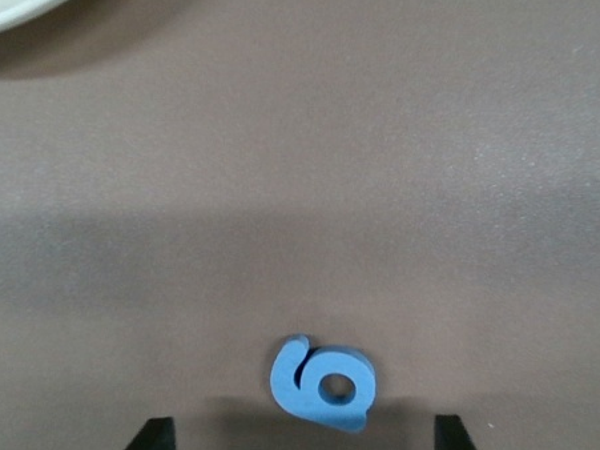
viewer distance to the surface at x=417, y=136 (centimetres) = 15.9
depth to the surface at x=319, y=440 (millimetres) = 164
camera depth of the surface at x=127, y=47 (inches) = 6.6
